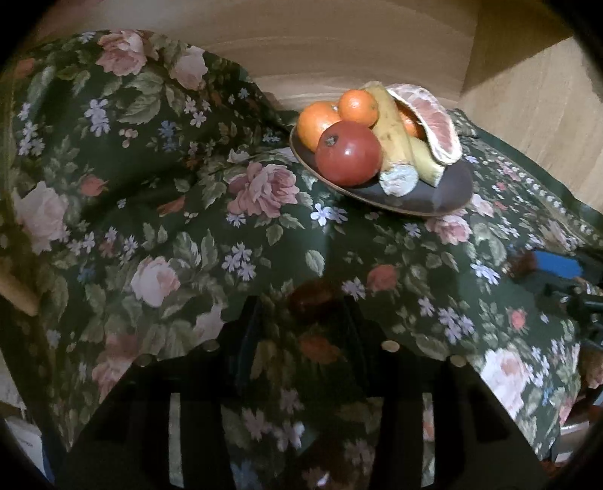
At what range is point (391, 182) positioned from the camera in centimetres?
16.6

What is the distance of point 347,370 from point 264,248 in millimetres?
91

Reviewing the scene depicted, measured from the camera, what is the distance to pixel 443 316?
12.0 centimetres

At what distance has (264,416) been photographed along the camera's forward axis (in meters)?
0.084

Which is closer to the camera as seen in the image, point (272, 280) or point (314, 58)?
point (272, 280)

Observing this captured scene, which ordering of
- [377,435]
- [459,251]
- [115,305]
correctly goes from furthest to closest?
[459,251] > [115,305] > [377,435]

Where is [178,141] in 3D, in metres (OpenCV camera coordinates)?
(-0.099, -0.082, 0.156)

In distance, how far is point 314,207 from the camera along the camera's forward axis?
6.80 inches

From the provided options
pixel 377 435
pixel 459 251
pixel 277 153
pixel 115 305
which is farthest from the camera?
pixel 277 153

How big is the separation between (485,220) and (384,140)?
13.0cm

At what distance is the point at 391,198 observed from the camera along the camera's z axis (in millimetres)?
175

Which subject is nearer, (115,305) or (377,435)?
(377,435)

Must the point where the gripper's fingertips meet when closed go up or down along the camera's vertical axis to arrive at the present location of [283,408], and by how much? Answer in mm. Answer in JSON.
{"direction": "down", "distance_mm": 42}

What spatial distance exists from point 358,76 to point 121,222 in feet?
1.127

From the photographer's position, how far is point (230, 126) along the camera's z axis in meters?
0.198

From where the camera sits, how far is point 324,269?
0.144 metres

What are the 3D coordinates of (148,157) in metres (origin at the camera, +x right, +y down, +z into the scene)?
(-0.118, -0.066, 0.142)

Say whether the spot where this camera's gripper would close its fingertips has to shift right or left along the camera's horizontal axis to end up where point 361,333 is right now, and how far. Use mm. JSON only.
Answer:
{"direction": "right", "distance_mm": 24}

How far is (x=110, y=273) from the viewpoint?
0.125 metres

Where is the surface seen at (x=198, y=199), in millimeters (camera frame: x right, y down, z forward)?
(-82, -34, 170)

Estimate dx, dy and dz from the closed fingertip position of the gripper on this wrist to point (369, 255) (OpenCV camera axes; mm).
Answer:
(46, -26, 21)

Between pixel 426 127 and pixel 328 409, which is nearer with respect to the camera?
pixel 328 409

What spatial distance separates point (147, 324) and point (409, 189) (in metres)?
0.213

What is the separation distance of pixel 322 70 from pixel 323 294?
0.287 m

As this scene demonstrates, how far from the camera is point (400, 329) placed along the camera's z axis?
0.116m

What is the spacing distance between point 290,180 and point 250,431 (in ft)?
0.580

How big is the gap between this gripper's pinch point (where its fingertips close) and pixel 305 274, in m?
0.019
